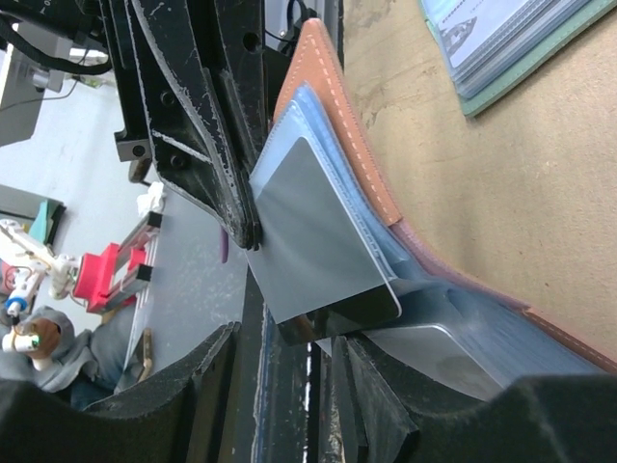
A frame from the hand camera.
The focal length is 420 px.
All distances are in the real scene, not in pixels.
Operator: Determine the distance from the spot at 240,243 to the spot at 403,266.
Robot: In the real scene, the spot at 240,243 and the spot at 403,266 are separated by 0.071 m, point to point.
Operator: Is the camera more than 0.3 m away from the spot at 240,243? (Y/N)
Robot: N
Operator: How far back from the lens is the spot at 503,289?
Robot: Relative to the camera, the spot at 503,289 sits at a depth of 0.204 m.
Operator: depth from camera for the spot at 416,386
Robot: The camera's distance to the spot at 416,386 comes out to 0.082 m.
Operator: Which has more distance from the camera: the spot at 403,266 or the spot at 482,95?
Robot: Comparing the spot at 403,266 and the spot at 482,95, the more distant object is the spot at 482,95.
